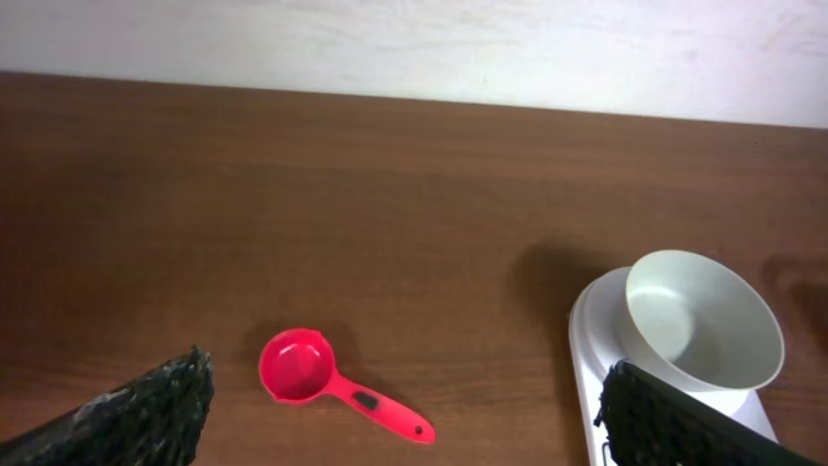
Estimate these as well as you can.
1. Quick check: fingertips to the red scoop seen at (300, 376), along the approach axis, how far, in cm? Answer in JSON.
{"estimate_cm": 19.0}
2. Where does the red scoop seen at (300, 376) sit laterally compared with the fingertips, in cm? Answer in JSON. Use signs: + is right.
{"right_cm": -9.5}
3. Which direction, left or right, aligns the end effector with the scale seen at (593, 341)? Answer in JSON.
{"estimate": "right"}
